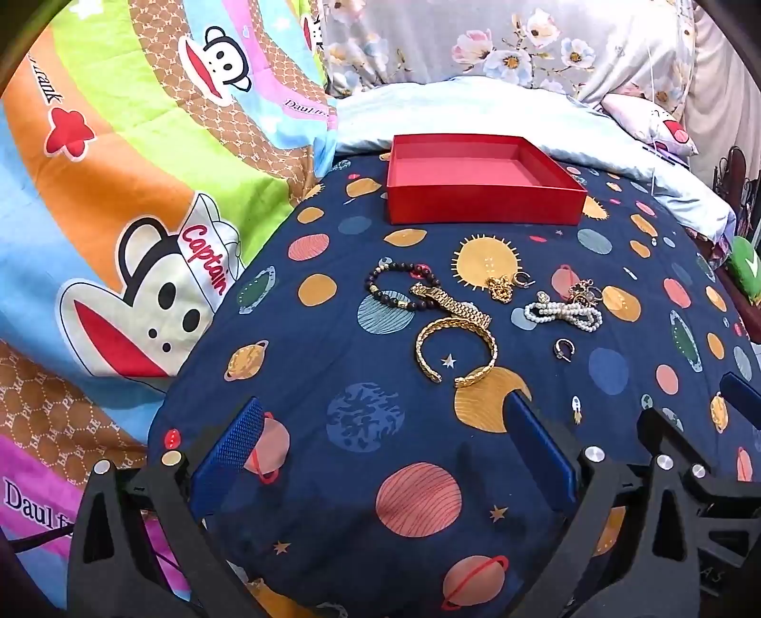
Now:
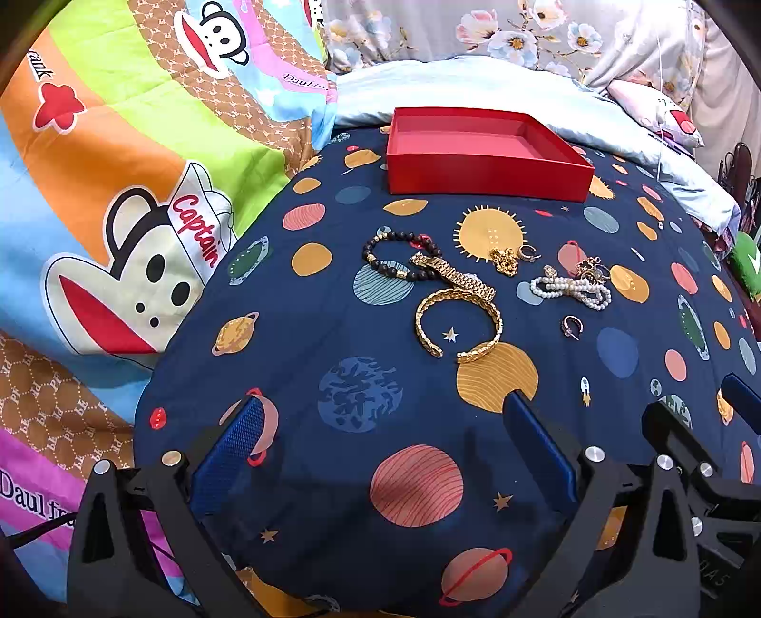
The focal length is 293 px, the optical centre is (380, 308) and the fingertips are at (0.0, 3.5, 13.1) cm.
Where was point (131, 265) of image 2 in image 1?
[143, 292]
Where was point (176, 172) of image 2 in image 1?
[185, 202]
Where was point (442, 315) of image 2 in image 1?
[441, 343]
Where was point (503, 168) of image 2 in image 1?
[498, 196]
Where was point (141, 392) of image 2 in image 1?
[155, 414]
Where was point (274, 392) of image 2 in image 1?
[285, 416]
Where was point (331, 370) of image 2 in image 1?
[338, 395]
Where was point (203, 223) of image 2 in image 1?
[211, 253]
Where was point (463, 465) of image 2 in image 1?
[461, 480]
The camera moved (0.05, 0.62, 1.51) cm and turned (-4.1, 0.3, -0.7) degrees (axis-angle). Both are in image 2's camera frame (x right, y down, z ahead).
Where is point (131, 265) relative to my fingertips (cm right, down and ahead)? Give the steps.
Same point in image 1: (143, 292)
Lens distortion: too large to triangulate
Depth ≈ 19.0 cm
Right of the camera ≈ -22.5 cm
Down from the camera ≈ -3.9 cm
From the fingertips = (right, down, depth) − fingertips = (-22.5, -3.9, 19.0) − (0.0, 3.5, 13.1) = (-22.5, -7.4, 5.9) cm
Between the fingers? no
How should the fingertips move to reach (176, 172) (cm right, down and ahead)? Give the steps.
Same point in image 1: (185, 202)
Lens distortion: too large to triangulate
Depth ≈ 20.9 cm
Right of the camera ≈ -19.7 cm
Down from the camera ≈ -13.2 cm
From the fingertips = (right, down, depth) − fingertips = (-19.7, -13.2, 20.9) − (0.0, 3.5, 13.1) = (-19.7, -16.7, 7.8) cm
Between the fingers? no
